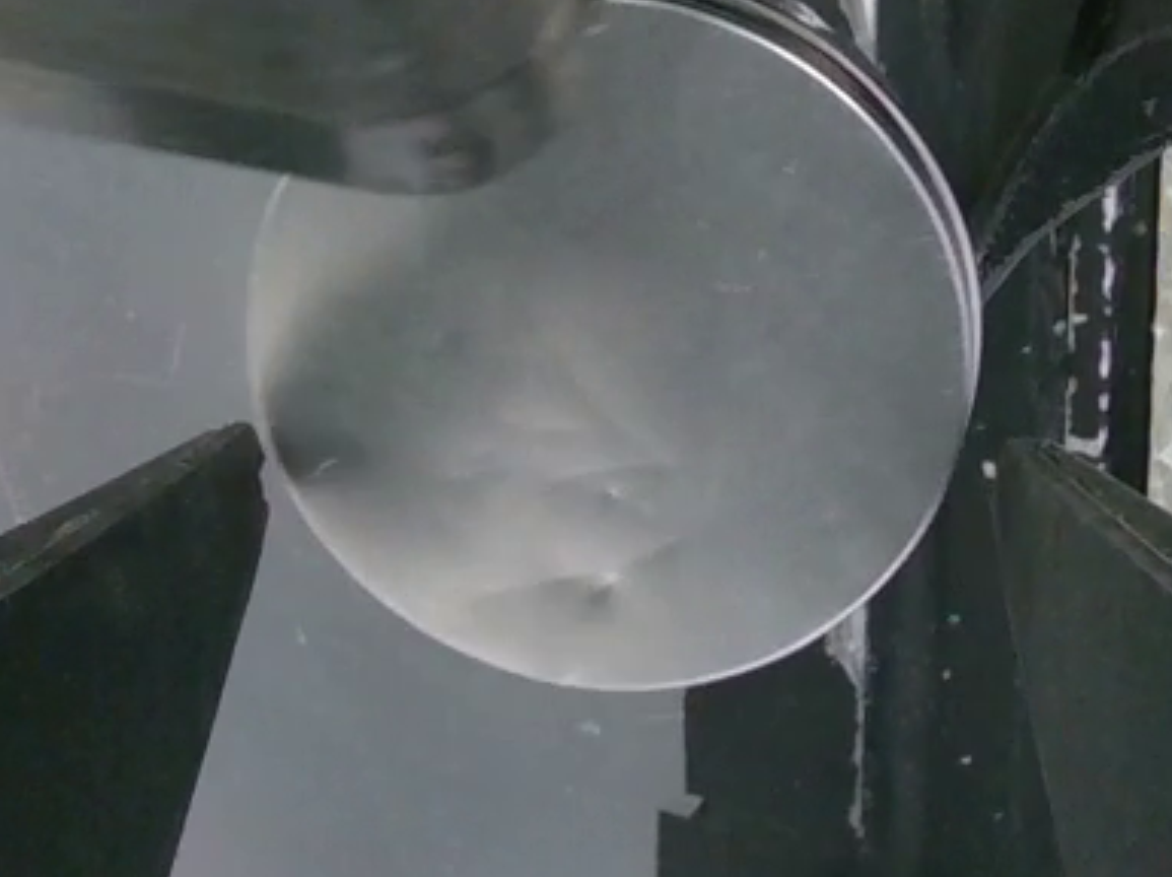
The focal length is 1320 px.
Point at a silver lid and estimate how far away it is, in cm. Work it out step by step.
Pixel: (616, 363)
Opposite edges: (329, 546), (933, 173)
Apparent span = √((933 − 329)² + (546 − 173)²) = 710 px
Real span ≈ 8.1 cm
Depth = focal length × real span / apparent span = 1320 × 8.1 / 710 = 15.1 cm
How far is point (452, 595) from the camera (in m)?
0.156
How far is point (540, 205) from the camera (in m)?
0.143
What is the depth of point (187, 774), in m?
0.126
